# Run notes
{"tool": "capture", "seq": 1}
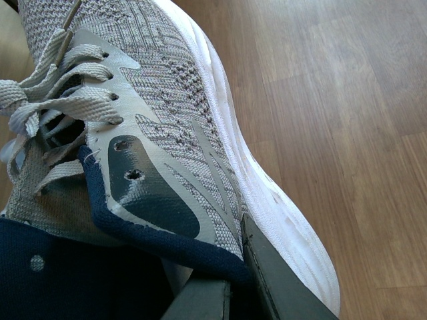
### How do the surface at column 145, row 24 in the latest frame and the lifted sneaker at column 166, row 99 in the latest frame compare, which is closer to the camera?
the lifted sneaker at column 166, row 99 in the latest frame

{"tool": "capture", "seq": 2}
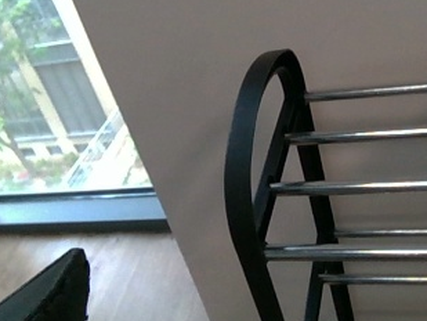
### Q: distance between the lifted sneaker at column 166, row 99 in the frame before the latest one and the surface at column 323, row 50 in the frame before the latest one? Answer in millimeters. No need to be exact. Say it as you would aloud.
five hundred ninety-six millimetres

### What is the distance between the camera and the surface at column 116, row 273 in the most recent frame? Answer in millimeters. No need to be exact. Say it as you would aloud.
one thousand one hundred forty-nine millimetres

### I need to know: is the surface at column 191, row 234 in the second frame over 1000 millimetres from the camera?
no

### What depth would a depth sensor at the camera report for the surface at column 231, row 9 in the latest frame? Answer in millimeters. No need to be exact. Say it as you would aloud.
four hundred seventy-four millimetres

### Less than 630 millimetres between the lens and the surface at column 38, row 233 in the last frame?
no

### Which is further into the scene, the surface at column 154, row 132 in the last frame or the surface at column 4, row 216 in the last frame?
the surface at column 4, row 216 in the last frame

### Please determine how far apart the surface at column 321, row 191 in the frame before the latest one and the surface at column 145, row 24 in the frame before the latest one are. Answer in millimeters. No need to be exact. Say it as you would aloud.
four hundred fifty-two millimetres

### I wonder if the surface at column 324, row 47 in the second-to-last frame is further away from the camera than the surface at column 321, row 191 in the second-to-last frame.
yes

